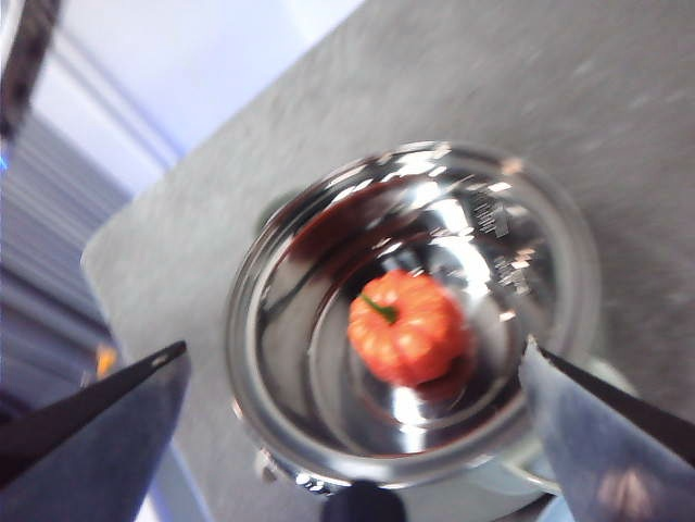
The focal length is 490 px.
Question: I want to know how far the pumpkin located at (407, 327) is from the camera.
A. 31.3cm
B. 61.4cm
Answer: A

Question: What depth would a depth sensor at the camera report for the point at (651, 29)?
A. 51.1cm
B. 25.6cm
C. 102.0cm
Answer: A

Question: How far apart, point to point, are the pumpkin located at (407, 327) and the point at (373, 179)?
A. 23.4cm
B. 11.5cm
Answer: B

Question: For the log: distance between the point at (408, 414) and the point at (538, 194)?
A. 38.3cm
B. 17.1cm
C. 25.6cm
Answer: B

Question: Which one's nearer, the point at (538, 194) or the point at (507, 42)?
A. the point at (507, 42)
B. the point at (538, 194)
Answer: B

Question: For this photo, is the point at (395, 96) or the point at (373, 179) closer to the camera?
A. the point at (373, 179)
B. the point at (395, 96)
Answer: A

